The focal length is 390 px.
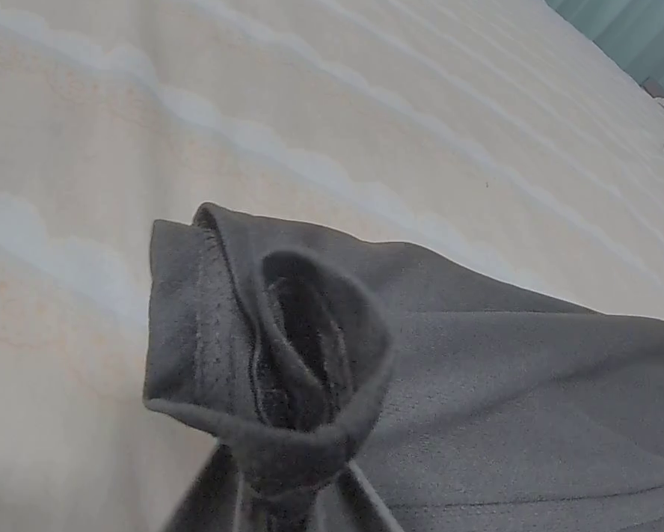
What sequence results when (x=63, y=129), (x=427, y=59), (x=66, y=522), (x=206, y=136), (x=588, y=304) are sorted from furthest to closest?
(x=427, y=59) > (x=588, y=304) > (x=206, y=136) > (x=63, y=129) > (x=66, y=522)

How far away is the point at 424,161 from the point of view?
0.596 feet

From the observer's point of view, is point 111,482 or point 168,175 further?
point 168,175

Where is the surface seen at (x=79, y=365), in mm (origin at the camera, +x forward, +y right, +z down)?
(79, -58, 25)

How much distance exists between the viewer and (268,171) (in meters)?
0.14

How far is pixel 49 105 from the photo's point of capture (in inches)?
4.02

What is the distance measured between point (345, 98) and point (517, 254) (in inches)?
4.40

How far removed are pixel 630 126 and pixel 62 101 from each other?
2.398ft

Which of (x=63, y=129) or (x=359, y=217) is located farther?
(x=359, y=217)

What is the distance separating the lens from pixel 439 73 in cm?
24.4

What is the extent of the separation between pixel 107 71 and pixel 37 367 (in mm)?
109

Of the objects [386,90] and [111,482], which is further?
[386,90]

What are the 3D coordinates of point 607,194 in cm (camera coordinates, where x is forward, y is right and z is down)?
(29.2, 23.4, -5.5)

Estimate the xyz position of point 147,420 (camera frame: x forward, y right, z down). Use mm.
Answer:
(81, -41, 37)

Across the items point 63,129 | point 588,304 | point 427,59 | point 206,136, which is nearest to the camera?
point 63,129

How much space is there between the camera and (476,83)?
0.27m

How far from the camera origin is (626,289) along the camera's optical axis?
228 mm

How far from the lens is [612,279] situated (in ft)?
0.73

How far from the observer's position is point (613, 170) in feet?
1.10

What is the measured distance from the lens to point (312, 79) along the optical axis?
174mm

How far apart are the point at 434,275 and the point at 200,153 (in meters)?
0.10

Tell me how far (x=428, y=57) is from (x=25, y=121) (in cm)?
25.0

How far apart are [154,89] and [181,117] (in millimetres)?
17
